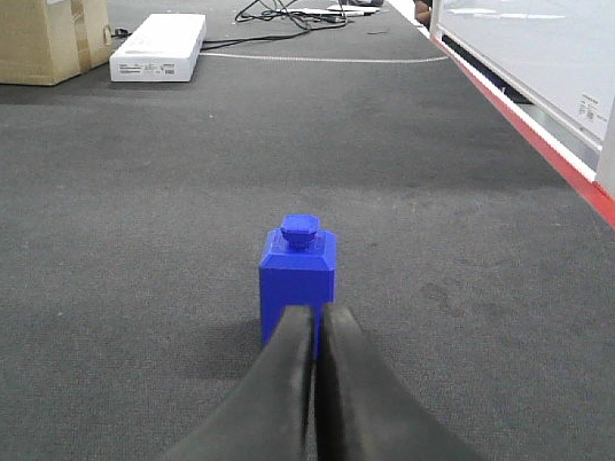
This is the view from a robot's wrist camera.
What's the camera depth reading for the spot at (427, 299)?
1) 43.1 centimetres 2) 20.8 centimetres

1

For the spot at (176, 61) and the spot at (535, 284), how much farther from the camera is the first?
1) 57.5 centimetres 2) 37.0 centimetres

1

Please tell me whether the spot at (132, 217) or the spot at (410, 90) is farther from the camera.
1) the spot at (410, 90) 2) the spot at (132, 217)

1

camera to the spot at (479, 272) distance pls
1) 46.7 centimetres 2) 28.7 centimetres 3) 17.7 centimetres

1

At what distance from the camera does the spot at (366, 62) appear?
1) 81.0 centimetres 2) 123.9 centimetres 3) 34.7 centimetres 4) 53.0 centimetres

2

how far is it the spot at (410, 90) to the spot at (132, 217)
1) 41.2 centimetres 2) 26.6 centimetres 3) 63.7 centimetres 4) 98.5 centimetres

3

